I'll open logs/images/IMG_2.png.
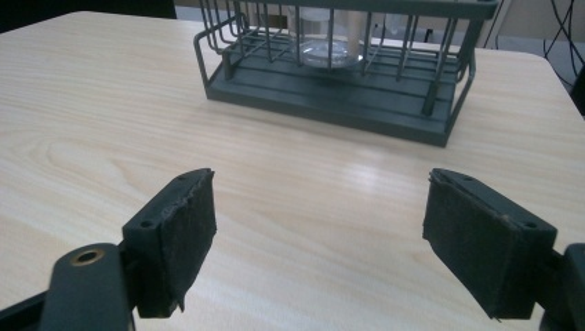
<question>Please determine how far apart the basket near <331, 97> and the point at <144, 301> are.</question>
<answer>About 23.2 centimeters.</answer>
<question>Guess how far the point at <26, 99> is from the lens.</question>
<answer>About 32.5 centimeters.</answer>
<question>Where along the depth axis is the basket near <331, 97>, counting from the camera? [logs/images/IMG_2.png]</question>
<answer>About 26.9 centimeters.</answer>
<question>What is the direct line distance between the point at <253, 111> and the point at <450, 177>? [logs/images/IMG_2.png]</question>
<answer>About 22.6 centimeters.</answer>
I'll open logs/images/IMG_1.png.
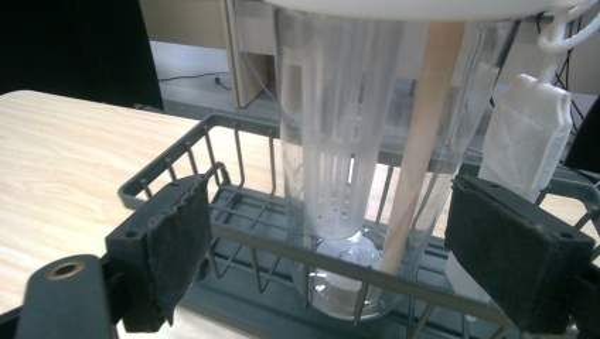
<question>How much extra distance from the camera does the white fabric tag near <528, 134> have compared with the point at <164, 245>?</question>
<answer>About 2.1 centimeters.</answer>
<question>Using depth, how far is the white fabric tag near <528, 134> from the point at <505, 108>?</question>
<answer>About 1.2 centimeters.</answer>
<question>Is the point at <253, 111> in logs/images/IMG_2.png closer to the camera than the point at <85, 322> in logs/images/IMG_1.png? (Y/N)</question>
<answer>N.</answer>
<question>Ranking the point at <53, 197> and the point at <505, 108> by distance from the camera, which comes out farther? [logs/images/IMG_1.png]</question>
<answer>The point at <53, 197>.</answer>
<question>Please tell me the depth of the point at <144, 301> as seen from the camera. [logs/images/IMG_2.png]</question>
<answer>About 6.8 centimeters.</answer>
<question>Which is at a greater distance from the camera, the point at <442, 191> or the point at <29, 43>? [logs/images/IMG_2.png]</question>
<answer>The point at <29, 43>.</answer>
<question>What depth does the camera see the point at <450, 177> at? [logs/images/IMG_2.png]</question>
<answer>About 9.1 centimeters.</answer>
